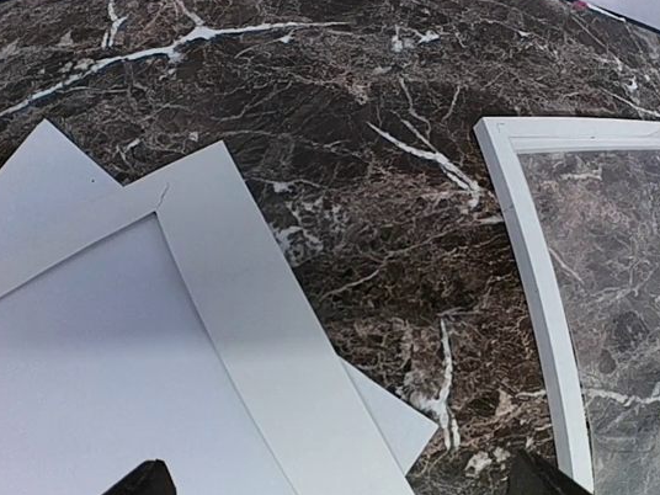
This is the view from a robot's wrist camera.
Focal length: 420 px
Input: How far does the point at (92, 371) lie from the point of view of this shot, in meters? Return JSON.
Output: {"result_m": 0.187}
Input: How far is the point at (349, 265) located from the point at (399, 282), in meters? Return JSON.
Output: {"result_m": 0.029}
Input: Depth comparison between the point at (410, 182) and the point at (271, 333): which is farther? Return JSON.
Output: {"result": "point at (410, 182)"}
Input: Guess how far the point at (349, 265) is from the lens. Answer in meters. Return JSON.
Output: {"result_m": 0.222}
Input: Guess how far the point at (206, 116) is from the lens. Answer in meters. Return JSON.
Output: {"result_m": 0.237}
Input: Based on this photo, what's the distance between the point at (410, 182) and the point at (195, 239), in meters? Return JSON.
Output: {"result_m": 0.125}
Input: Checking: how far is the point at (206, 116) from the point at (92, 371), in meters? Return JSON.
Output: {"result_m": 0.157}
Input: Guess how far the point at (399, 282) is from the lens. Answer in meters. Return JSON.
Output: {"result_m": 0.223}
